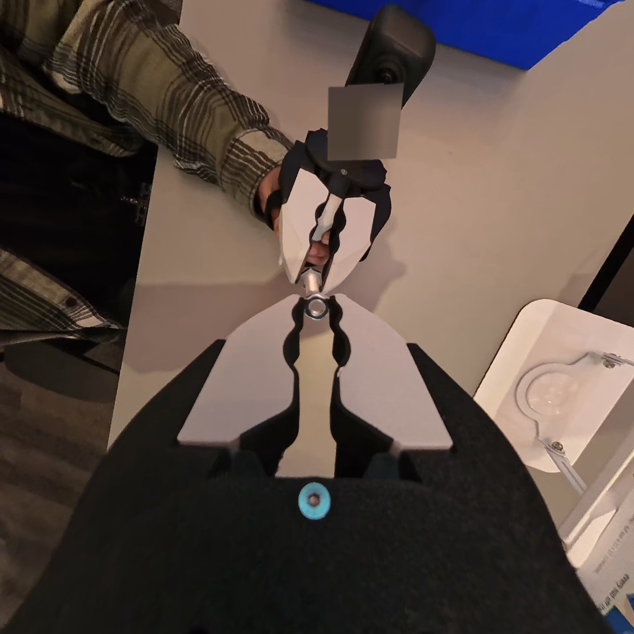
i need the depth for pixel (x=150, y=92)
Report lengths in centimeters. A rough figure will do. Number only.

27

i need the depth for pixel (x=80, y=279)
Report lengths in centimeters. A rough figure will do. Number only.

39

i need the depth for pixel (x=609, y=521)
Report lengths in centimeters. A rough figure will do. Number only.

22

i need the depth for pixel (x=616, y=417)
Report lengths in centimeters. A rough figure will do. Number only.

36

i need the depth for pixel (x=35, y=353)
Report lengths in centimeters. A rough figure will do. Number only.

49

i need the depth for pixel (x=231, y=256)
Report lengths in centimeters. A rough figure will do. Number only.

37

